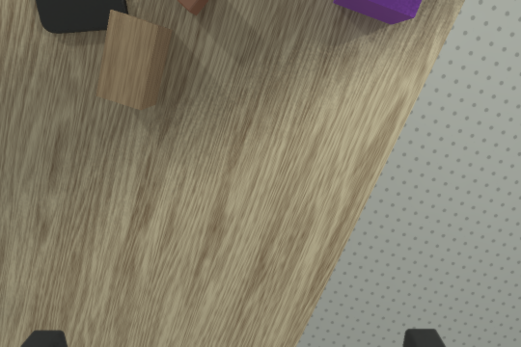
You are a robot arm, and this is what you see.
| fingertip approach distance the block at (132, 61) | 21.9 centimetres |
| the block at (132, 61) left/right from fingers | 10.1 centimetres to the left |
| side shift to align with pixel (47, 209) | 22.3 centimetres to the left |
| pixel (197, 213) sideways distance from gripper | 6.7 centimetres to the left |
